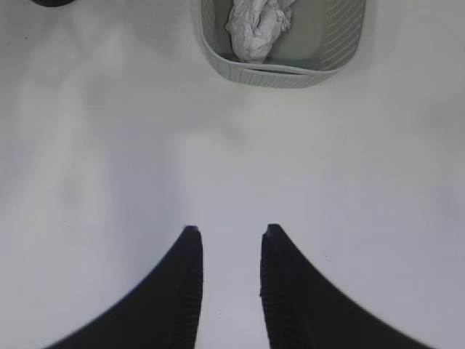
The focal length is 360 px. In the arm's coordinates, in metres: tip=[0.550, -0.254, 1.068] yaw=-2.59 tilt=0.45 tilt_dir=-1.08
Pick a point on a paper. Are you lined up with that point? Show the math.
Paper: pixel (256, 25)
Spot straight below the gripper: (218, 189)
Error right in the image ≈ 0.041 m
Error up in the image ≈ 0.176 m
Image right, in the arm's axes = (cos(yaw), sin(yaw)) = (cos(-2.59), sin(-2.59)) = (-0.852, -0.524)
Image up, in the arm's axes = (-sin(yaw), cos(yaw)) = (0.524, -0.852)
Move = error right × image right + error up × image up = 0.041 × (-0.852, -0.524) + 0.176 × (0.524, -0.852) = (0.057, -0.171) m
Target = tip + move = (0.550, -0.254) + (0.057, -0.171) = (0.607, -0.425) m
Distance to move = √(0.057² + (-0.171)²) = 0.180 m
Lined up (within 0.02 m)? 0.180 ≥ 0.02, so no
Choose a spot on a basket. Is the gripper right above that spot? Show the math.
Basket: pixel (251, 70)
Spot straight below the gripper: (218, 189)
Error right in the image ≈ 0.030 m
Error up in the image ≈ 0.115 m
Image right, in the arm's axes = (cos(yaw), sin(yaw)) = (cos(-2.59), sin(-2.59)) = (-0.852, -0.524)
Image up, in the arm's axes = (-sin(yaw), cos(yaw)) = (0.524, -0.852)
Move = error right × image right + error up × image up = 0.030 × (-0.852, -0.524) + 0.115 × (0.524, -0.852) = (0.035, -0.114) m
Target = tip + move = (0.550, -0.254) + (0.035, -0.114) = (0.585, -0.368) m
Distance to move = √(0.035² + (-0.114)²) = 0.119 m
Lined up (within 0.02 m)? 0.119 ≥ 0.02, so no
